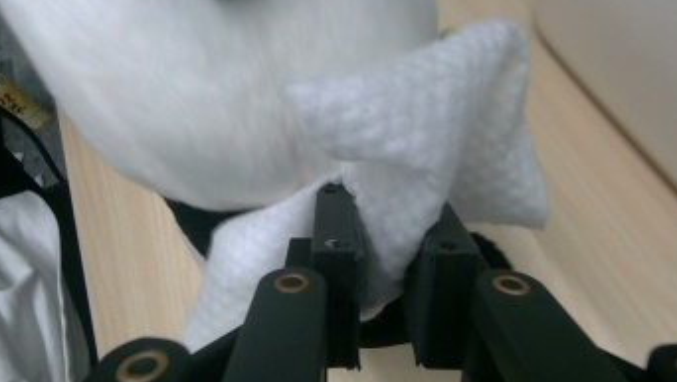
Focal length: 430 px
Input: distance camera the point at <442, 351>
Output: about 78 mm
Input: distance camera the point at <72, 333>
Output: about 327 mm
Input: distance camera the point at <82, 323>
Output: about 340 mm
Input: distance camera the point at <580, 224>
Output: about 249 mm
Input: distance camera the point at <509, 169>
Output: about 95 mm
